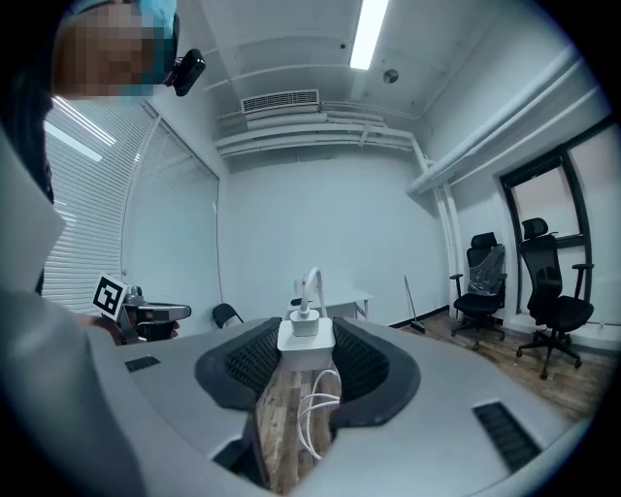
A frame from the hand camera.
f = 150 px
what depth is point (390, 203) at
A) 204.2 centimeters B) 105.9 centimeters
A) 204.2 centimeters
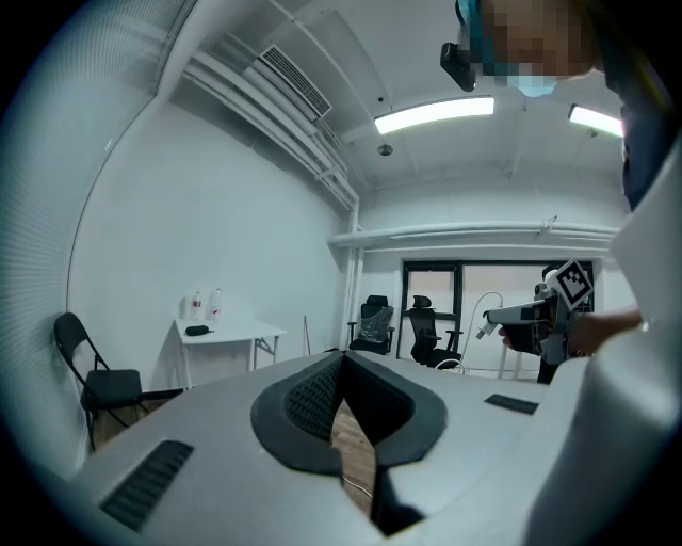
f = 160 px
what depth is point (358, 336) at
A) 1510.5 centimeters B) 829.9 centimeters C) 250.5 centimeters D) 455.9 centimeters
C) 250.5 centimeters
